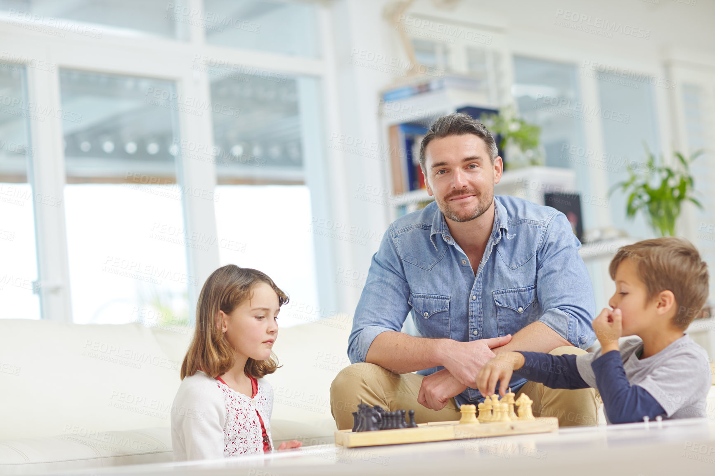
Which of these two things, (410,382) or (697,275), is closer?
(697,275)

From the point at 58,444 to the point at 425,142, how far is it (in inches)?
44.1

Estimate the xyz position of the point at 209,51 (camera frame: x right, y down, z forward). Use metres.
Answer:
(-0.72, -0.91, 3.53)

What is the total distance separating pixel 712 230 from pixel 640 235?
504 millimetres

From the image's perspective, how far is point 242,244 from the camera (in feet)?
11.9

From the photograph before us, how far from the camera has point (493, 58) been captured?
14.1 ft

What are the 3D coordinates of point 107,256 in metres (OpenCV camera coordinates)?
(-1.11, 0.08, 3.23)

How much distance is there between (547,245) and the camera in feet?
5.81

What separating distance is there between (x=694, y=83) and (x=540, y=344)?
433cm

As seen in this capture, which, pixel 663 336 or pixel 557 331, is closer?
pixel 663 336

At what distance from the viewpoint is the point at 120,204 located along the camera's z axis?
332 centimetres

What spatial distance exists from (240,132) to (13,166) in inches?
46.4

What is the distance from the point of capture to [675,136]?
5.08m

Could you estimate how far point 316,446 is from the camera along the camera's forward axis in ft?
4.05

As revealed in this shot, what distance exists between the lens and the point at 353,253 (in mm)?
3816

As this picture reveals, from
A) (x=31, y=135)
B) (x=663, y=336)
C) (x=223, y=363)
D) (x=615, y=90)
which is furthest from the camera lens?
(x=615, y=90)

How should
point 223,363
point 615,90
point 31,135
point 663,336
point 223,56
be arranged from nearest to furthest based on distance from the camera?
point 663,336 → point 223,363 → point 31,135 → point 223,56 → point 615,90

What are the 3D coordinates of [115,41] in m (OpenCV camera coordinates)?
(-1.08, -0.88, 3.24)

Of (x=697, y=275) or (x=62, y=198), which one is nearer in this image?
(x=697, y=275)

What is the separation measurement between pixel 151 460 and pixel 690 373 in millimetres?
1194

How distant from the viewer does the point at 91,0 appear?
3246mm

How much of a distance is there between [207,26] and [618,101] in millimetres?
2970

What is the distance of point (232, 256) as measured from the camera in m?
3.56
